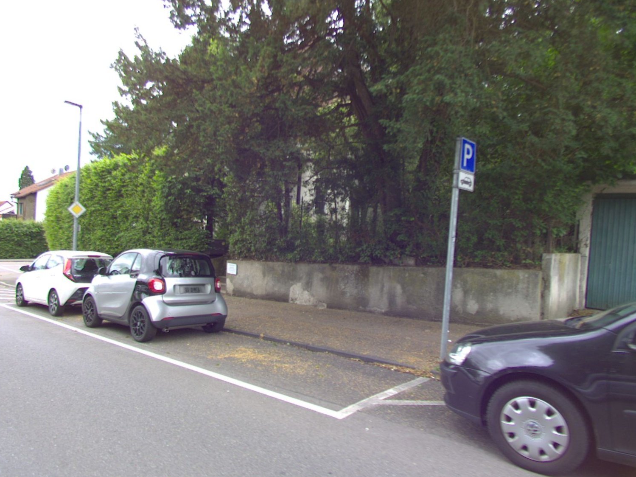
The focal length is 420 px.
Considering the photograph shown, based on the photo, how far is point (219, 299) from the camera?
7.63m

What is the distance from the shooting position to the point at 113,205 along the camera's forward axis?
15.9 metres

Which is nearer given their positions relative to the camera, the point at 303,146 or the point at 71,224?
the point at 303,146

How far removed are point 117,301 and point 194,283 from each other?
53.6 inches

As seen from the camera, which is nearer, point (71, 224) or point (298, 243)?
point (298, 243)

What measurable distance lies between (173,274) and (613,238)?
343 inches

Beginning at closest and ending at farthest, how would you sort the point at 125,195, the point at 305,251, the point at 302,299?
the point at 302,299 < the point at 305,251 < the point at 125,195

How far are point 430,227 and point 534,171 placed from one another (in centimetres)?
205

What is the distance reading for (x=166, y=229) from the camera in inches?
557

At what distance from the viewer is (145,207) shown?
568 inches

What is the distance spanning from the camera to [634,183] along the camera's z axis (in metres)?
8.45

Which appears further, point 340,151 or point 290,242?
point 290,242

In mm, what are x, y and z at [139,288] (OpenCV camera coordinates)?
(-2968, 810, 6875)

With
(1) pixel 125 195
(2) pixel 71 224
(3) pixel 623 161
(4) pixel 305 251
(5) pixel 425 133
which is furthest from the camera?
(2) pixel 71 224

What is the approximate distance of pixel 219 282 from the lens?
773cm

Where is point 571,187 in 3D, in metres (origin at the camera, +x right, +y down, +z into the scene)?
(4.62, -0.90, 8.04)

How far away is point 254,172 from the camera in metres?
8.58

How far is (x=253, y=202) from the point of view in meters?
12.4

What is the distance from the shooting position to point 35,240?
37.4 meters

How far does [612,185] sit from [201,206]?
10634 mm

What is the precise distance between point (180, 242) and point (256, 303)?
4148mm

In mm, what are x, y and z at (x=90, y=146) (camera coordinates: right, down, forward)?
(-16697, -6573, 30159)

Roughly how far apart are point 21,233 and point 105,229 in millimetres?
26850
